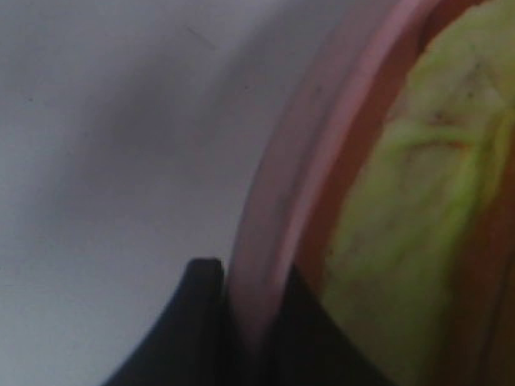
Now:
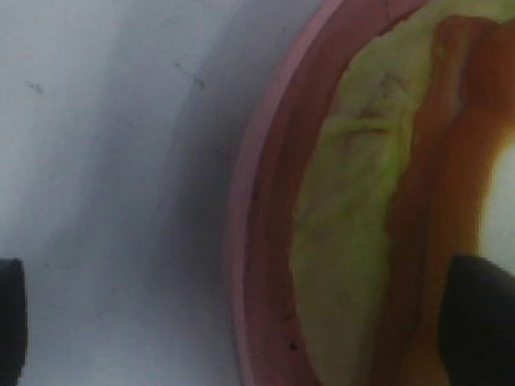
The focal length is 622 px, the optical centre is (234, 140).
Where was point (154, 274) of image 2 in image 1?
[124, 130]
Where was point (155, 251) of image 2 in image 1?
[128, 111]
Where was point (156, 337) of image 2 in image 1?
[117, 186]
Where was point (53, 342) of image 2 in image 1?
[28, 173]
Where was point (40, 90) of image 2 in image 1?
out of view
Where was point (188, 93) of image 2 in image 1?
out of view
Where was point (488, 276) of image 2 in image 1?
on the gripper
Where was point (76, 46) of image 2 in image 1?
out of view
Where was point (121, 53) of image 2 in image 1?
out of view
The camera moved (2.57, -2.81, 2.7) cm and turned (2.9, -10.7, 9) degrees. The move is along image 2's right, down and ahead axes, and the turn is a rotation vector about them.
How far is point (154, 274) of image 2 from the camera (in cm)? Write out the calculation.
Same point in image 1: (124, 130)
Lens distortion: small
Without the rotation = (124, 130) rotated by (-2.9, 10.7, -9) degrees = (243, 169)
Shift in y = 169 - 274 = -105 px
Pixels from centre = 169 - 140 = 29 px
Depth = (focal length * move down - pixels from centre * move ahead) / shift = (622 * (-2.81) - 29 * 2.7) / (-105) = (-1747.82 - 78.3) / (-105) = -1826.12 / (-105) = 17.4 cm
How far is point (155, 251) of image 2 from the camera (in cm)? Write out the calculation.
Same point in image 1: (128, 111)
Lens distortion: small
Without the rotation = (128, 111) rotated by (-2.9, 10.7, -9) degrees = (244, 150)
Shift in y = 150 - 251 = -101 px
Pixels from centre = 150 - 140 = 10 px
Depth = (focal length * move down - pixels from centre * move ahead) / shift = (622 * (-2.81) - 10 * 2.7) / (-101) = (-1747.82 - 27) / (-101) = -1774.82 / (-101) = 17.6 cm
